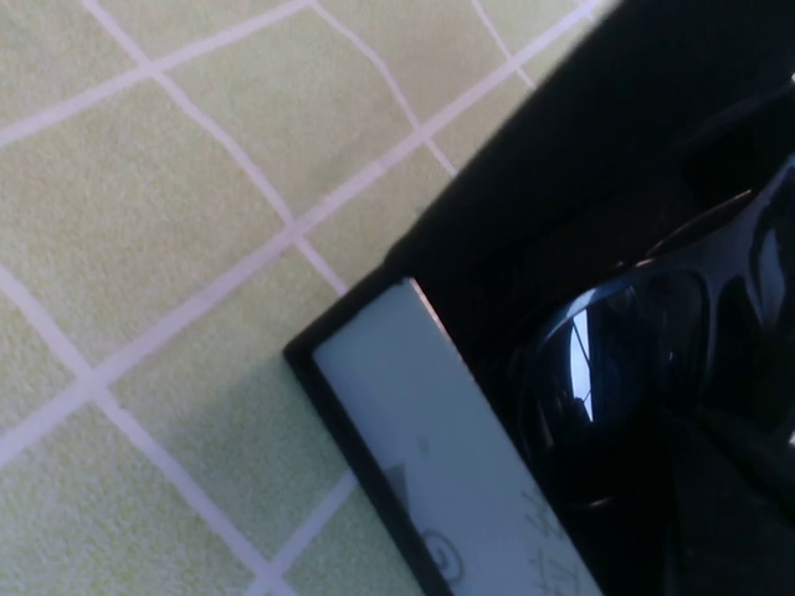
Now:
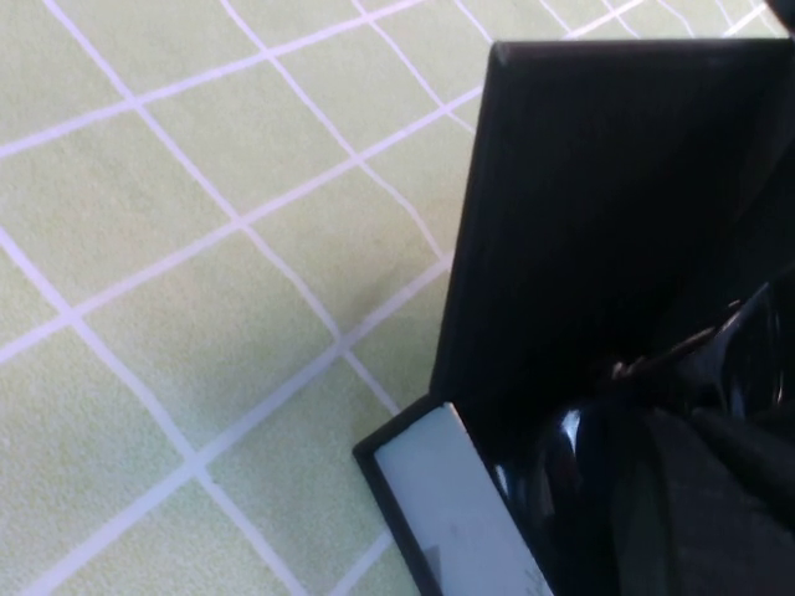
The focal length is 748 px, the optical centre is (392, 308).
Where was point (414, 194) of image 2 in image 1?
[383, 46]
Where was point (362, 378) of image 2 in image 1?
[321, 272]
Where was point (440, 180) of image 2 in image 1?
[415, 31]
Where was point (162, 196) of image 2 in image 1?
[40, 29]
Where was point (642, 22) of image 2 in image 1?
out of view
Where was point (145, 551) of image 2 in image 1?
[21, 503]
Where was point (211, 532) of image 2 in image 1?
[118, 473]
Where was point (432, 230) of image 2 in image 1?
[406, 91]
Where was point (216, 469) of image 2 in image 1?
[123, 390]
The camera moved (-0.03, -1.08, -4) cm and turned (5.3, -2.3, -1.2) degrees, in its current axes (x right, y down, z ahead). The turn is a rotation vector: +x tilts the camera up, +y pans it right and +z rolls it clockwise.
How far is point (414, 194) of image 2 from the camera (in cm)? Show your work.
Same point in image 1: (383, 46)
Lens distortion: small
Corrected for the turn = (383, 46) rotated by (-5.3, 2.3, 1.2) degrees = (418, 122)
Parallax in y = 122 - 194 = -72 px
Pixels from centre = 122 - 308 = -186 px
Depth = (focal length * move down - pixels from centre * move ahead) / parallax = (748 * (-1.08) - (-186) * (-4)) / (-72) = (-807.84 - 744) / (-72) = -1551.84 / (-72) = 21.6 cm
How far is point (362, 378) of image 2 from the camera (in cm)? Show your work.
Same point in image 1: (321, 272)
Lens distortion: small
Corrected for the turn = (321, 272) rotated by (-5.3, 2.3, 1.2) degrees = (351, 340)
Parallax in y = 340 - 378 = -38 px
Pixels from centre = 340 - 308 = 32 px
Depth = (focal length * move down - pixels from centre * move ahead) / parallax = (748 * (-1.08) - 32 * (-4)) / (-38) = (-807.84 - (-128)) / (-38) = -679.84 / (-38) = 17.9 cm
